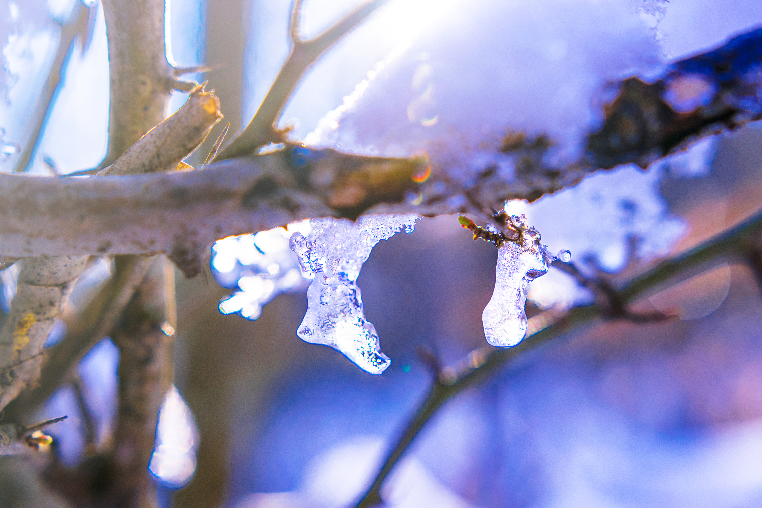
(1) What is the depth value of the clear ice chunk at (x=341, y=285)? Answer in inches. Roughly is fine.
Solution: 4
